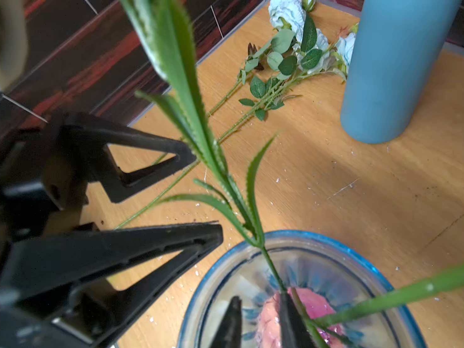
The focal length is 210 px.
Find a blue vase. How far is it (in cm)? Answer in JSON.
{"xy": [403, 30], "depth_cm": 20.0}
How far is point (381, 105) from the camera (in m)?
0.272
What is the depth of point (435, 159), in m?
0.301
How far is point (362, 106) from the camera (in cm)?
28.5
